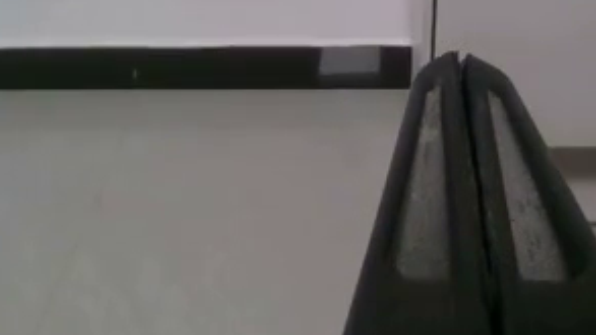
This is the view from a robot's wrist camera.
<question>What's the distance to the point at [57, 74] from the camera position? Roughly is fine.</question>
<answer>102 cm</answer>
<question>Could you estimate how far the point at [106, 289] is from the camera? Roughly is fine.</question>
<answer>82 cm</answer>
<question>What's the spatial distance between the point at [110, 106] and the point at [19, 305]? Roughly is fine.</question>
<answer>32 cm</answer>
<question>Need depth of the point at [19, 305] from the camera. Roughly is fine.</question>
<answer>82 cm</answer>
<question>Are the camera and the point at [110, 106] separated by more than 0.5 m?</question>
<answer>yep</answer>
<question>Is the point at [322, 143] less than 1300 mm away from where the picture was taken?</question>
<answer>yep</answer>
